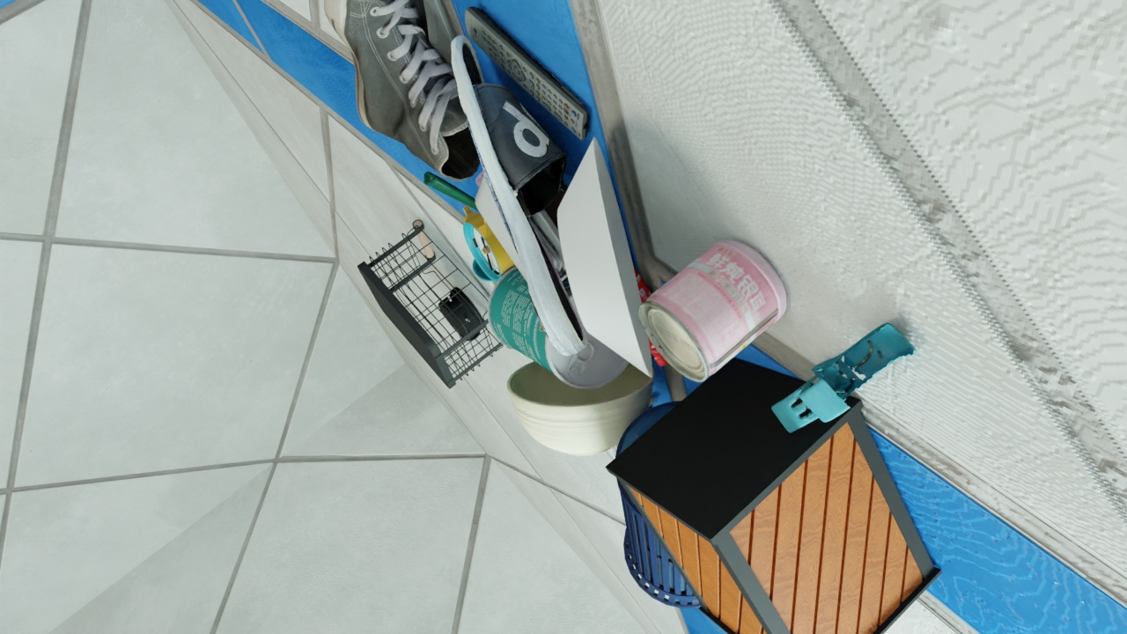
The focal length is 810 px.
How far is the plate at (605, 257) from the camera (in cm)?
57.8
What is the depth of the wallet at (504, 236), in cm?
75.8
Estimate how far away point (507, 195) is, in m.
0.613
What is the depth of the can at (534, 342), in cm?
82.8
